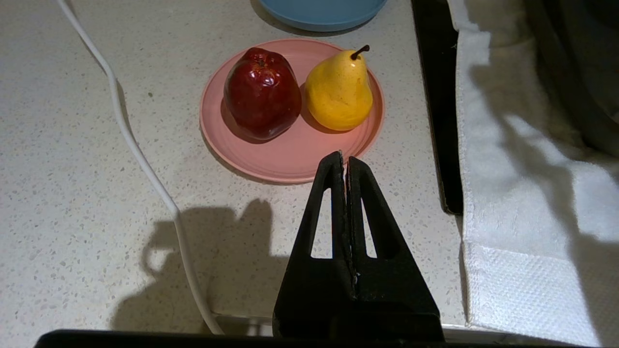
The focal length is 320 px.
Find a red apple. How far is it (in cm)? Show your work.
Position in the image: (261, 88)
Edges: (241, 58), (285, 130)
Apparent size = √((285 - 241)² + (130 - 58)²) = 84 px
Real size ≈ 7.7 cm
Depth = focal length · real size / apparent size = 320 · 7.7 / 84 = 29.3 cm
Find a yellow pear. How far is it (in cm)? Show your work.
Position in the image: (338, 92)
Edges: (336, 54), (341, 130)
Apparent size = √((341 - 336)² + (130 - 54)²) = 76 px
Real size ≈ 7.5 cm
Depth = focal length · real size / apparent size = 320 · 7.5 / 76 = 31.6 cm
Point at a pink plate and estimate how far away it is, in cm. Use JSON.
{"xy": [280, 160], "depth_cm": 32.6}
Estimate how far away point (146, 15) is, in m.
0.434
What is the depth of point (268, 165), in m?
0.322
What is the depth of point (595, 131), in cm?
31.2
